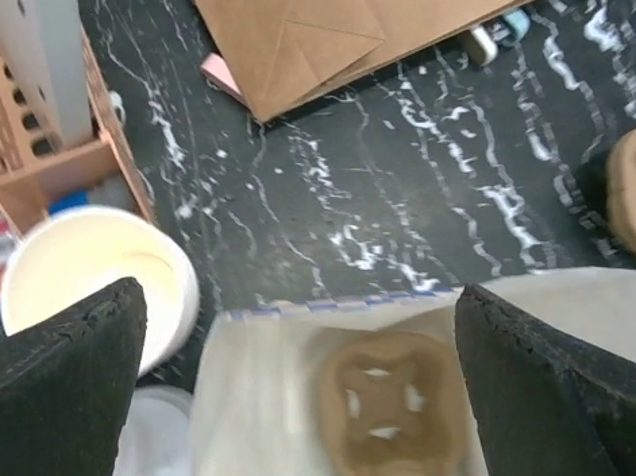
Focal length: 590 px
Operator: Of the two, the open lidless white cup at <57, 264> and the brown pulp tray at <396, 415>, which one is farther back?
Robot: The brown pulp tray.
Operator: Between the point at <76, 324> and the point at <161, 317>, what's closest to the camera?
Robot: The point at <76, 324>.
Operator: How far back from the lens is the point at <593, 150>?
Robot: Approximately 51.1 cm.
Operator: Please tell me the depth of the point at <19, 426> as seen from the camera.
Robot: Approximately 8.4 cm.
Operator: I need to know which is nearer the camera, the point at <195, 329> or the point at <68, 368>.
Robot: The point at <68, 368>.
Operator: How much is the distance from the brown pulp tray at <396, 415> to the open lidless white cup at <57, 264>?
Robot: Approximately 28.4 cm.
